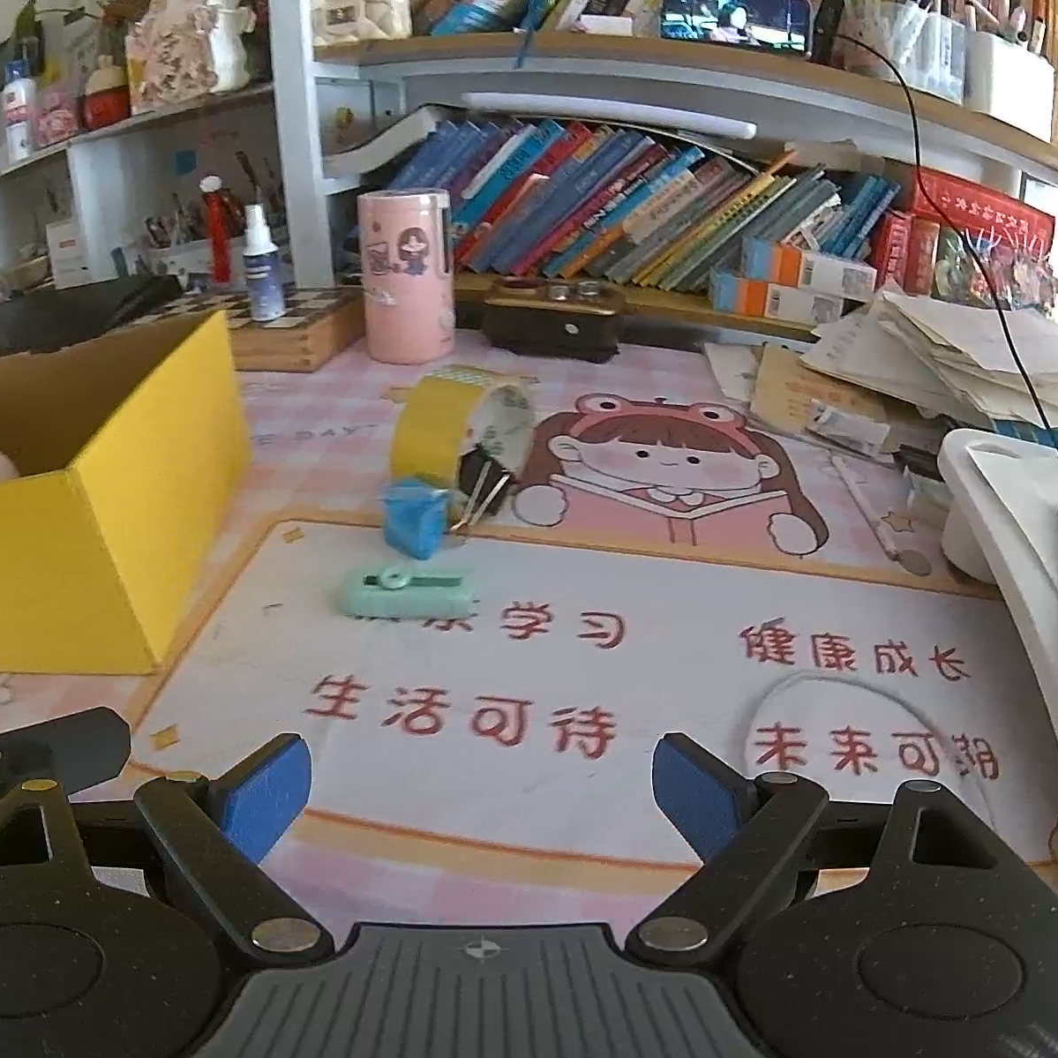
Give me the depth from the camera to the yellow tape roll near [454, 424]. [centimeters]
Around 34 centimeters.
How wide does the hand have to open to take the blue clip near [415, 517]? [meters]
Around 0.04 meters.
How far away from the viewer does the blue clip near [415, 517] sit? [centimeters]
Around 35 centimeters.
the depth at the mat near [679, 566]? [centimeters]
Around 36 centimeters.
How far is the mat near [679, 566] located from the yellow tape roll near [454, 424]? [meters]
Around 0.15 meters.
